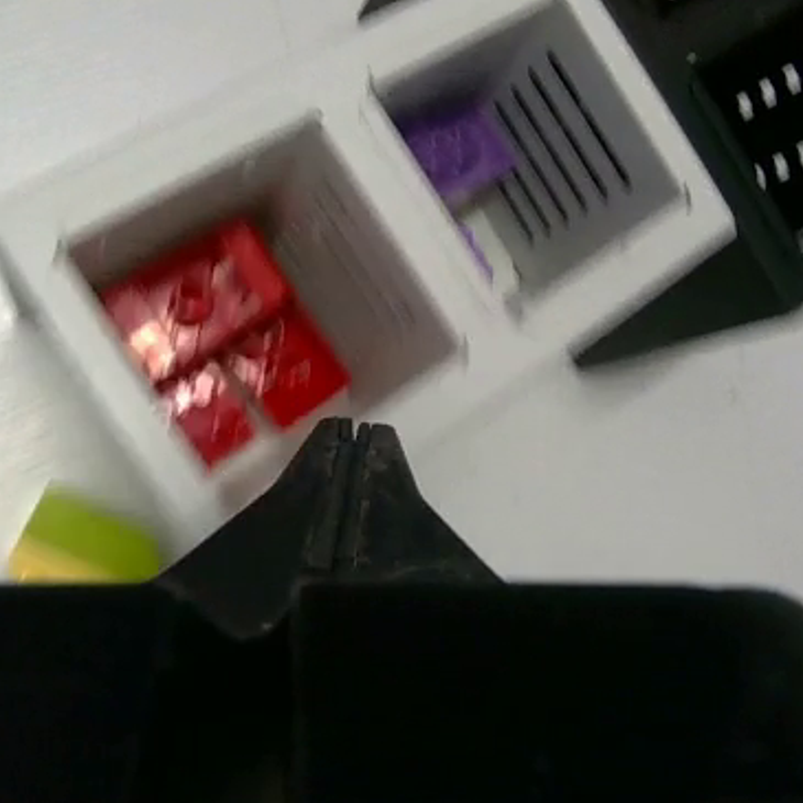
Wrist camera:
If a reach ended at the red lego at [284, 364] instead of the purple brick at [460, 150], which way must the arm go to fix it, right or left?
Right.
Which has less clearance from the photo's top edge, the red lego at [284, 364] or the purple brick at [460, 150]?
The purple brick.
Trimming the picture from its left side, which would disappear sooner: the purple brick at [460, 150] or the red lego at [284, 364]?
The red lego.
